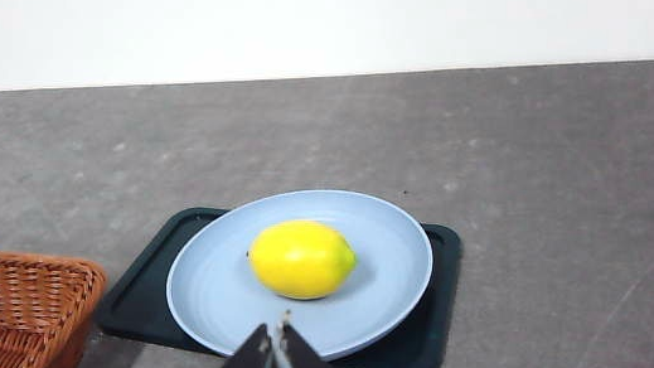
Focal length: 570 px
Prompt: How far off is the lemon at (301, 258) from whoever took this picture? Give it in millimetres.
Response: About 384 mm.

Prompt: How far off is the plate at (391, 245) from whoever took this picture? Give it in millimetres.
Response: About 441 mm.

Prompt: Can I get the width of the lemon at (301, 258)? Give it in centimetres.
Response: About 7.6 cm.

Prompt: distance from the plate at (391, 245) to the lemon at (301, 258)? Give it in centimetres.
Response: About 9.2 cm.

